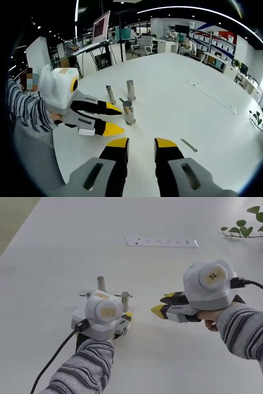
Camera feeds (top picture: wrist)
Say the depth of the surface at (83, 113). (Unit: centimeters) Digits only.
24.4
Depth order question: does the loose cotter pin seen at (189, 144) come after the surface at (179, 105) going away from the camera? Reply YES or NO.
NO
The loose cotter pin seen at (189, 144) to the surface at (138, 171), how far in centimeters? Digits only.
12.8
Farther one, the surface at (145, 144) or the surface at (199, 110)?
surface at (199, 110)
